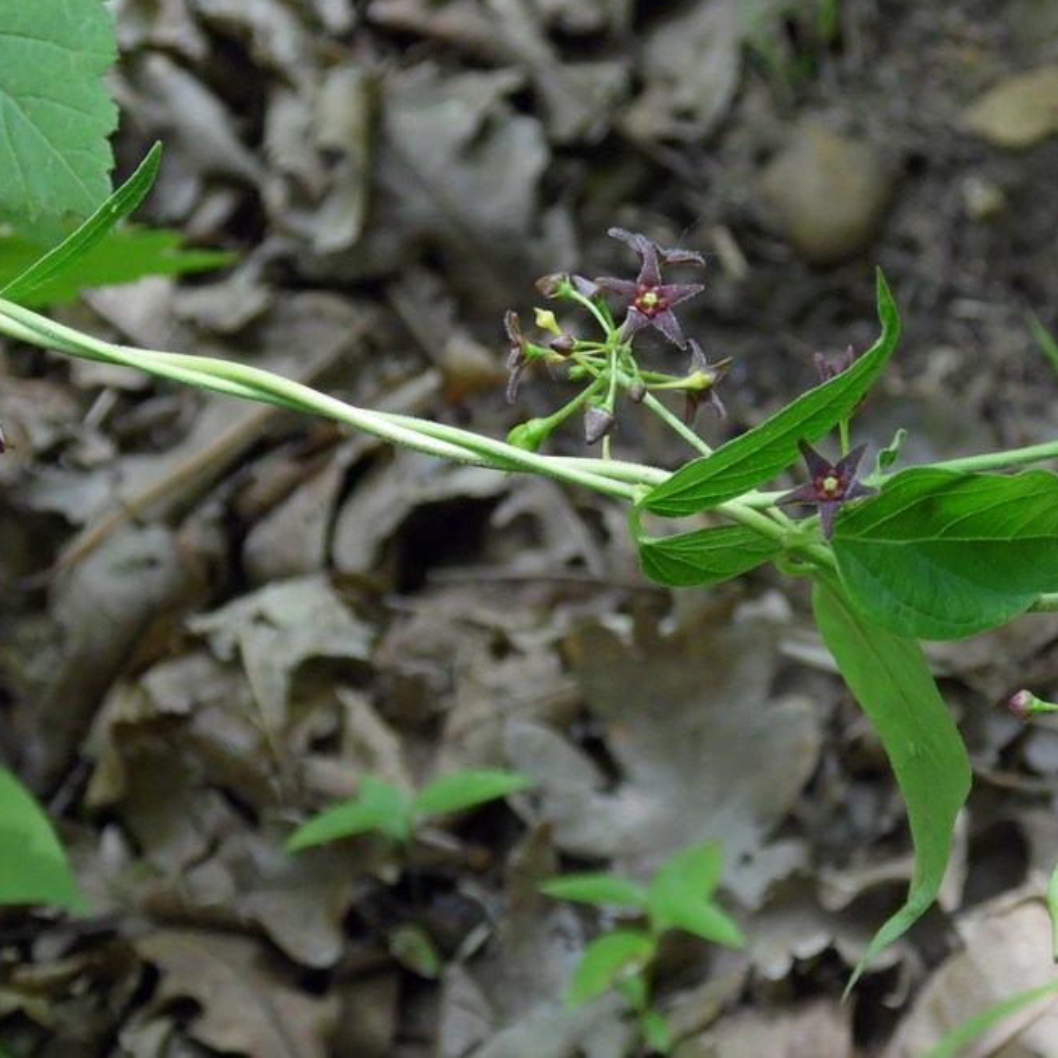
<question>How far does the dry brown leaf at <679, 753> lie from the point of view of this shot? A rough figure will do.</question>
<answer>52 cm</answer>
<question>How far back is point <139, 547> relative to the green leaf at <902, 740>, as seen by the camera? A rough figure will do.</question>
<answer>23 cm</answer>
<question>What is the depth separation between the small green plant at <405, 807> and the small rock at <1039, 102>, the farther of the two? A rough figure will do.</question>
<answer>22 cm</answer>
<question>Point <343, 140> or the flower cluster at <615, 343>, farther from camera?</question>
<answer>point <343, 140></answer>
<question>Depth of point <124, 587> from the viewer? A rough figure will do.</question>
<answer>54 cm</answer>
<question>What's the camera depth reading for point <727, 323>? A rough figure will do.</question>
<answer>65 cm</answer>
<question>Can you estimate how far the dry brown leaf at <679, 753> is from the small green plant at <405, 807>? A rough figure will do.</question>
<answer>8 cm</answer>
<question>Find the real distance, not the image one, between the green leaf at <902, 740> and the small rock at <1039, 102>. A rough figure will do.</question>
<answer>42 cm</answer>
